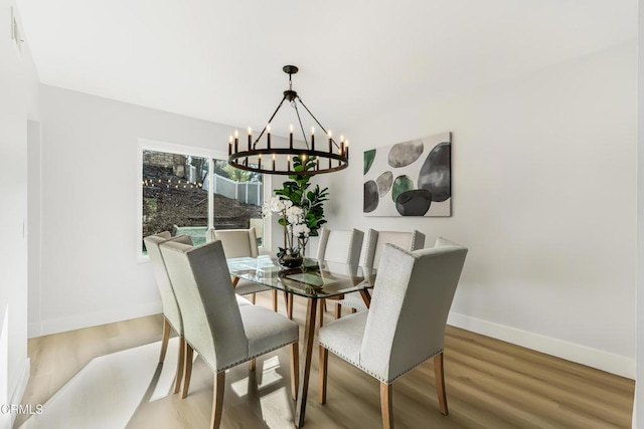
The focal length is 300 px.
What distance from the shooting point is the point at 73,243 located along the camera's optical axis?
120 inches

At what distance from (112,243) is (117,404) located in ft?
6.59

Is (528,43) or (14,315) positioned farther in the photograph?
(528,43)

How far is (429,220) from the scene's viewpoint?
337 cm

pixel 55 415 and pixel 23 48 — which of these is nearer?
pixel 55 415

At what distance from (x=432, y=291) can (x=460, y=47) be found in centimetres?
193

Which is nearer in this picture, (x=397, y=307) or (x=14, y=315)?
(x=397, y=307)

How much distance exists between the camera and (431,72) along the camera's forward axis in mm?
2697

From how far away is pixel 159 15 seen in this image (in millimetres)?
1910

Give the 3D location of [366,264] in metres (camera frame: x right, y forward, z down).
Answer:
(0.43, 2.87, 0.49)

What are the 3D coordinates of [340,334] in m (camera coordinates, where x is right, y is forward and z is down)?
(0.11, 1.68, 0.68)

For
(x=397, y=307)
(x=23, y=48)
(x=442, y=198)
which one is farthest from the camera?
(x=442, y=198)

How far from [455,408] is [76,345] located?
122 inches

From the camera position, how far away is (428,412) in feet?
5.75

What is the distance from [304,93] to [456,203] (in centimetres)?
199

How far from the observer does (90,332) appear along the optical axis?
116 inches

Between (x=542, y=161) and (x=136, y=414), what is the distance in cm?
352

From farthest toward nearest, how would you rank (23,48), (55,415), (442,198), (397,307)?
(442,198)
(23,48)
(55,415)
(397,307)

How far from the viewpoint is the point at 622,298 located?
7.29ft

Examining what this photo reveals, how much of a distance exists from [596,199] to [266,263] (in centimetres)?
276

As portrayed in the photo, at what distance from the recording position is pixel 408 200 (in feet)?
11.5

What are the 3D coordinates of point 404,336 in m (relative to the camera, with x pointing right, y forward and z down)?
(0.39, 1.40, 0.58)

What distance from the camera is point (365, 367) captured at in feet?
4.88
